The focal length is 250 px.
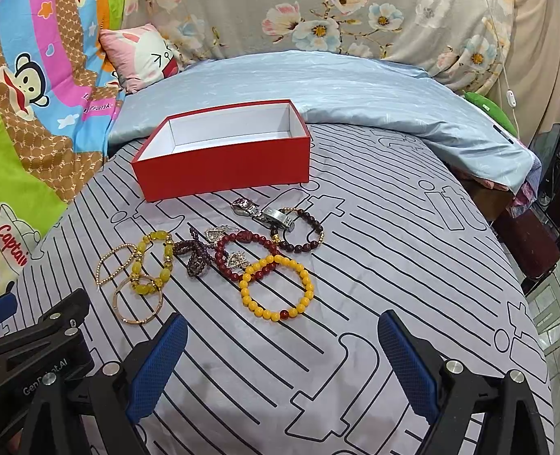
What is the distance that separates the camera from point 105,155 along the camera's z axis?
465mm

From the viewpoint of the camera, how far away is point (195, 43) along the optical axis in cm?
94.3

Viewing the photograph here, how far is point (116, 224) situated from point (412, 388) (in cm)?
35.4

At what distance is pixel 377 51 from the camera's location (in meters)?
0.959

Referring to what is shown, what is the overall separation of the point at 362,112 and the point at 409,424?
0.517 m

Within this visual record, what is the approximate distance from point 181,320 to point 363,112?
50.7 centimetres

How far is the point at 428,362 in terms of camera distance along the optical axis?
6.7cm

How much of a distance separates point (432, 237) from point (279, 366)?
0.218 meters

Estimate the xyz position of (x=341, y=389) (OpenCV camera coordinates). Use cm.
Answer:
(4.5, 11.7, 15.3)

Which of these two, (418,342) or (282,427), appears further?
(282,427)

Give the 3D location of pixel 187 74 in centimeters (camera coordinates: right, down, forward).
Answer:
(-39.1, -65.6, 88.0)

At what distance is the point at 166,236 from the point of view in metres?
0.268

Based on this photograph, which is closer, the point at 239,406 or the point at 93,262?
the point at 239,406

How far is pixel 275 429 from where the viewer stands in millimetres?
133

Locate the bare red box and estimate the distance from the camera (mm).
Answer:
[225,169], 301 mm

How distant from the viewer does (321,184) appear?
32.8 cm

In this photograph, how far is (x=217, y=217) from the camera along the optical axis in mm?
290

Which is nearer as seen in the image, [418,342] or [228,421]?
[418,342]
